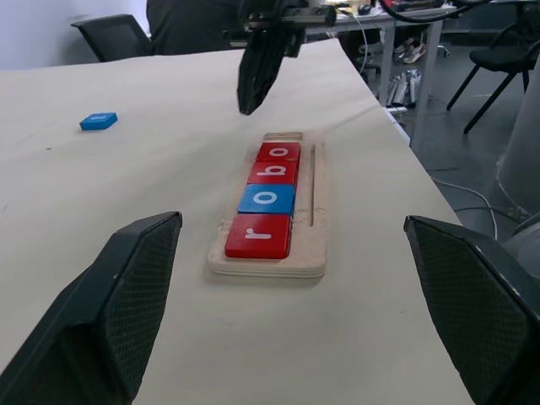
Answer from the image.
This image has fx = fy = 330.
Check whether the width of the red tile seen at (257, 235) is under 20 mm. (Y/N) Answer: N
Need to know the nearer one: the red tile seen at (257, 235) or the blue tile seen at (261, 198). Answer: The red tile is nearer the lens.
